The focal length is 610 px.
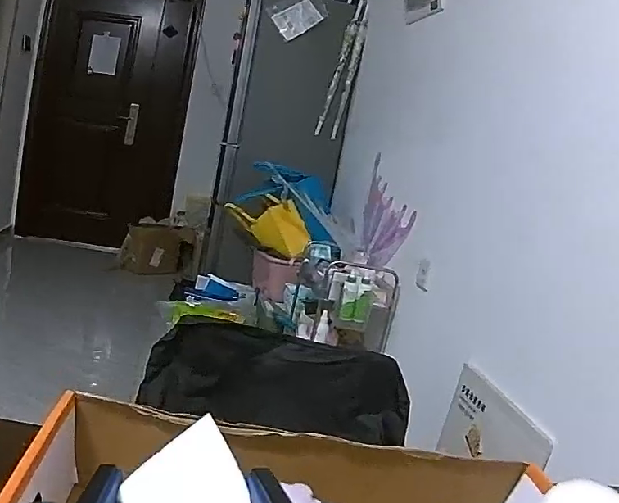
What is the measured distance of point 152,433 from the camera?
368mm

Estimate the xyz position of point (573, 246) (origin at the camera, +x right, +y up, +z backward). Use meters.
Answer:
(0.542, 0.023, -1.170)

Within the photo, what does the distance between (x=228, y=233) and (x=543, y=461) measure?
6.878 ft

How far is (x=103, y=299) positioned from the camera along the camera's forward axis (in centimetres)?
331.5

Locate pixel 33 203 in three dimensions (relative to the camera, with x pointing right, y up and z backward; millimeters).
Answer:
(-2100, 410, -4375)

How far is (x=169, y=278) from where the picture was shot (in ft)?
13.203

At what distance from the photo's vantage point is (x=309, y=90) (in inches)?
114.05

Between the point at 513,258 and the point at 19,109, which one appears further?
the point at 19,109

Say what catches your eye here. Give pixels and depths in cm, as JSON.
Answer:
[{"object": "white wedge-shaped sponge", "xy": [187, 494], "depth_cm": 13.2}]

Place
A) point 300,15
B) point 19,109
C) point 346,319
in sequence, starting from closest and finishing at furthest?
1. point 346,319
2. point 300,15
3. point 19,109

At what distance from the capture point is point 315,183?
252.1cm

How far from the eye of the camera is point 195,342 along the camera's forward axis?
3.684 feet

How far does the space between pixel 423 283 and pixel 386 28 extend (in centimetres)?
128.3

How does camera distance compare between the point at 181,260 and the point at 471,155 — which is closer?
the point at 471,155

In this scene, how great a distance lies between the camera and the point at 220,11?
4.388 meters

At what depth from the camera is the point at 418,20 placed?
2169 mm

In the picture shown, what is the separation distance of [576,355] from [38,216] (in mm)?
4230

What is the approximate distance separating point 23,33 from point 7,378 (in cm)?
277.1
